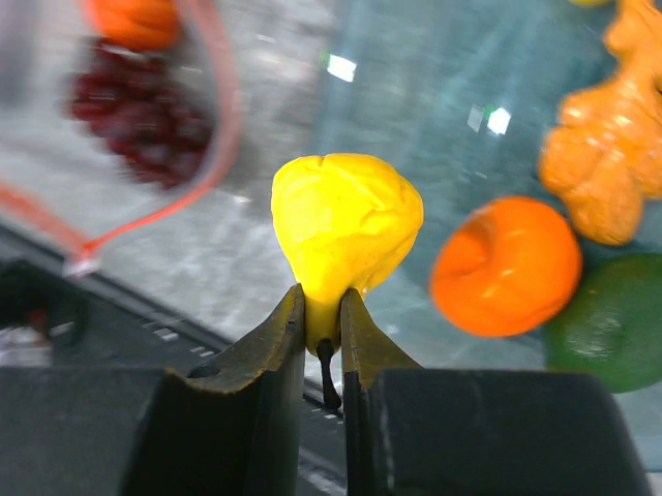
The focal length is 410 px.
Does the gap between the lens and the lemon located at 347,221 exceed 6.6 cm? yes
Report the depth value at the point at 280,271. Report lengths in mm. I'd say 343 mm.
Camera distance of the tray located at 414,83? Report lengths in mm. 279 mm.
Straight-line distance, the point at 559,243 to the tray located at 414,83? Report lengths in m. 0.146 m
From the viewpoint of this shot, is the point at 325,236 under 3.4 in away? no
